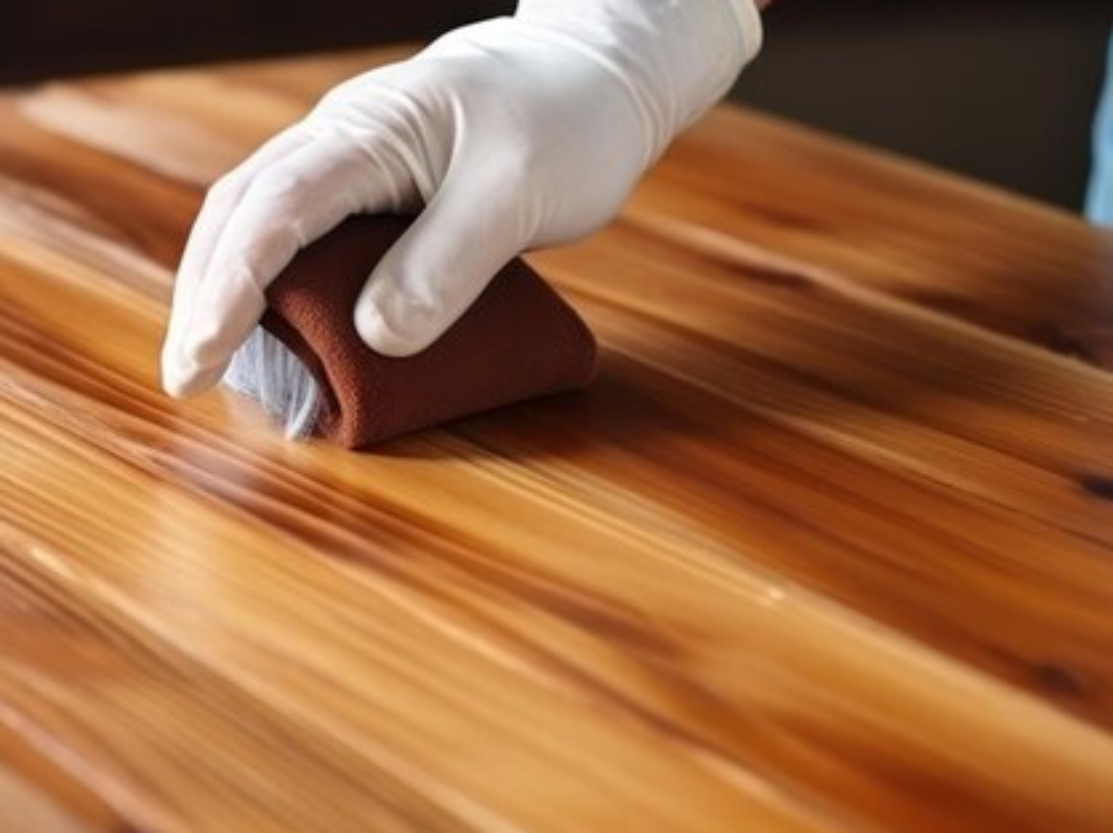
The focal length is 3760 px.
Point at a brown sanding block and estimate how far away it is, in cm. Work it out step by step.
Position in the image: (435, 376)
Endpoints: (262, 323), (595, 365)
Size in the image = √((595 - 262)² + (365 - 323)²) = 336 px
Physical size ≈ 9.4 cm
Distance = focal length × physical size / size in the image = 3760 × 9.4 / 336 = 105.2 cm
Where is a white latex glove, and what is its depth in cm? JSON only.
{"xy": [477, 139], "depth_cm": 107.8}
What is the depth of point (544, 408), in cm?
107.8
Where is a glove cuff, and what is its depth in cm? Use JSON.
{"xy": [648, 14], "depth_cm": 113.0}
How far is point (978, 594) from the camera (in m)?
0.964
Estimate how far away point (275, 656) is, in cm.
90.7
